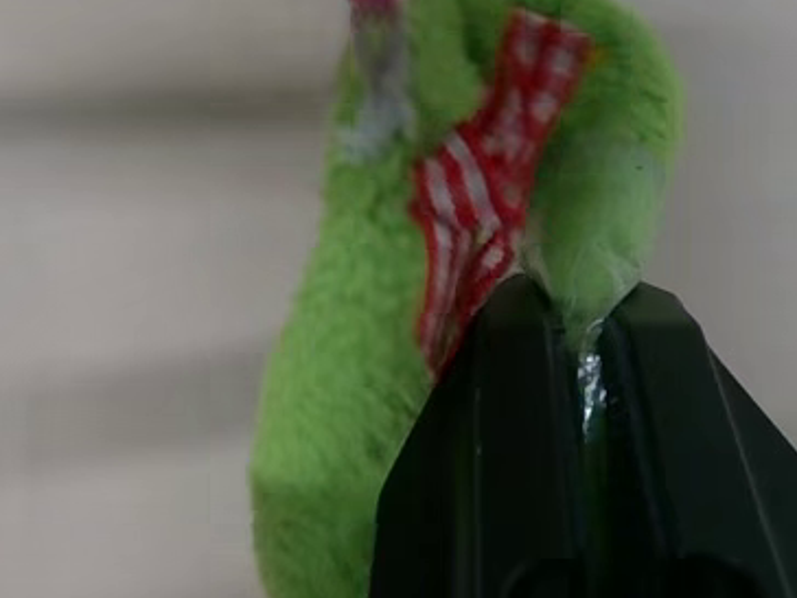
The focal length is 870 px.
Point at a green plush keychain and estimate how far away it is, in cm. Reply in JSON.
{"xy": [506, 115], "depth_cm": 8.7}
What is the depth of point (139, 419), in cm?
12.1
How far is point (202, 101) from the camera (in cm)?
13.0
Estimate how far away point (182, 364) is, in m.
0.124
